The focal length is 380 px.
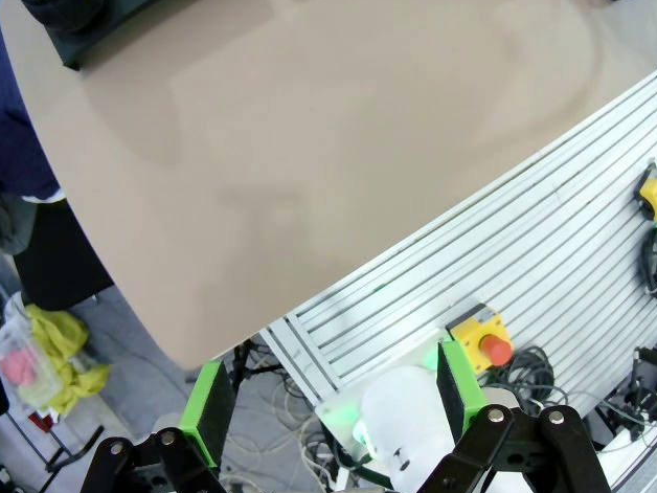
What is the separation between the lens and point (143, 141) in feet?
1.178

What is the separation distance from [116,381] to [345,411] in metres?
1.207

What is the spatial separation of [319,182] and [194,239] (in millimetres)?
143

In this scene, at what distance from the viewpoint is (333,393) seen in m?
0.569

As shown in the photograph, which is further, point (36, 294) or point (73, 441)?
point (73, 441)

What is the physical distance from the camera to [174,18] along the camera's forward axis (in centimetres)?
34.1

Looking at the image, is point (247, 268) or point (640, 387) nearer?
point (247, 268)

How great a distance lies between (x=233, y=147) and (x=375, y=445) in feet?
1.364

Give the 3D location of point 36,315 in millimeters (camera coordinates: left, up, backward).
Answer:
(1086, -250, -1097)

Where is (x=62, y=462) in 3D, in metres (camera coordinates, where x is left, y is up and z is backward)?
(1.122, -0.897, -1.121)

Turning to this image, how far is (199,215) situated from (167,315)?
117mm

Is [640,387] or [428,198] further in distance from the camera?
[640,387]

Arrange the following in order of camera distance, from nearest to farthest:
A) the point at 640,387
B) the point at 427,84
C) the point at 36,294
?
the point at 427,84 < the point at 640,387 < the point at 36,294

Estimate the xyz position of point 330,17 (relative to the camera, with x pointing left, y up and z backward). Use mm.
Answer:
(-2, 248, -360)

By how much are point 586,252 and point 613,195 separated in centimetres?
13.1

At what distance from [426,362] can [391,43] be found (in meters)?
0.457

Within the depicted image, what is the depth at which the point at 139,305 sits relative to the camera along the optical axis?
383mm

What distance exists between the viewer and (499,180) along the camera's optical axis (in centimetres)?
55.0

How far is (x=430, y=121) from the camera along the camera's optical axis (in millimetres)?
388

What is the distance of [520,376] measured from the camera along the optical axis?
0.584m

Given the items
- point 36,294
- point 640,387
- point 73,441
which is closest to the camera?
point 640,387

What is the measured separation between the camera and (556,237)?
576 millimetres

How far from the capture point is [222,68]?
14.06 inches
